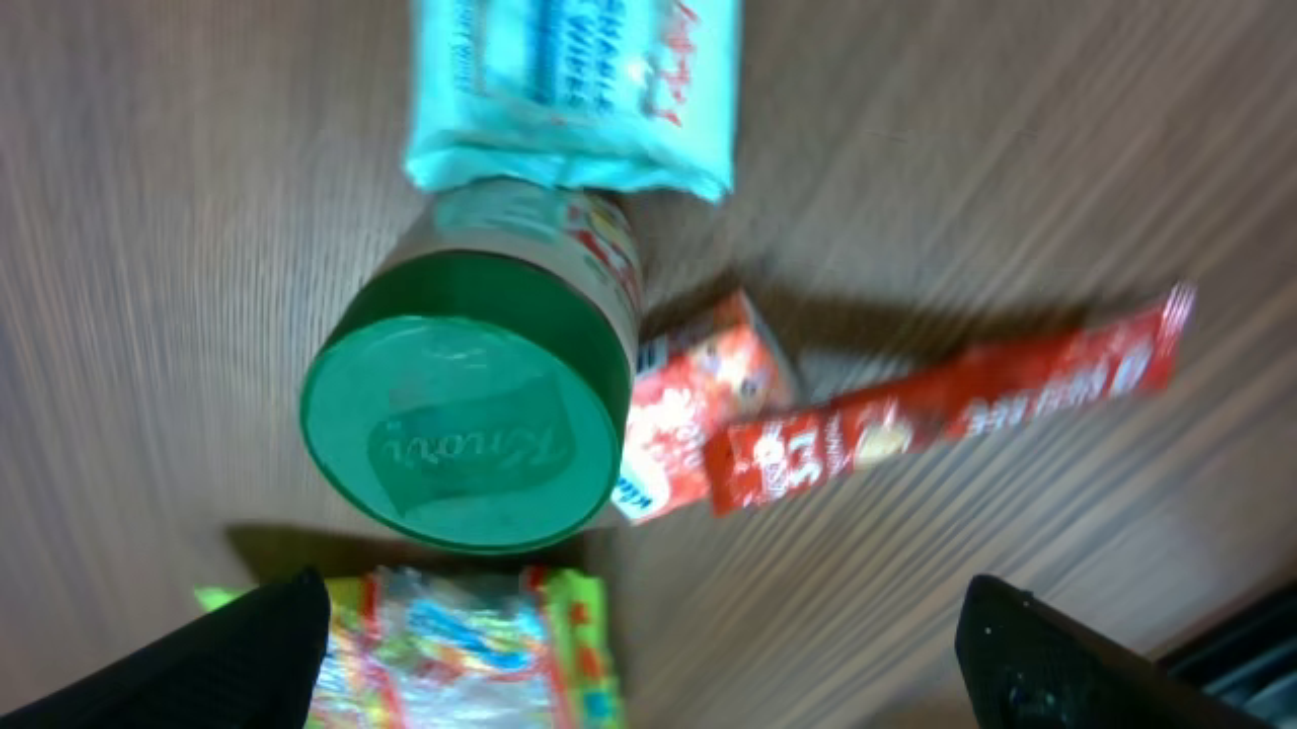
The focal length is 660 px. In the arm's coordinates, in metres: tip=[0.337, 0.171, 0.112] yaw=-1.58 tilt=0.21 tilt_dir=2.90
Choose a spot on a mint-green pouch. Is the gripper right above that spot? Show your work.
Mint-green pouch: pixel (578, 90)
Spot straight below the gripper: (665, 235)
Gap right in the image ~ -0.018 m
Gap up in the image ~ 0.049 m
Image right, in the arm's axes = (cos(yaw), sin(yaw)) = (cos(-1.58), sin(-1.58)) = (-0.009, -1.000)
Image up, in the arm's axes = (-sin(yaw), cos(yaw)) = (1.000, -0.009)
Move = gap right * image right + gap up * image up = -0.018 * (-0.009, -1.000) + 0.049 * (1.000, -0.009) = (0.049, 0.018) m
Target = tip + move = (0.337, 0.171) + (0.049, 0.018) = (0.386, 0.189) m
Distance to move = sqrt(0.049**2 + 0.018**2) = 0.052 m
Lined up (within 0.02 m)? 0.052 >= 0.02, so no
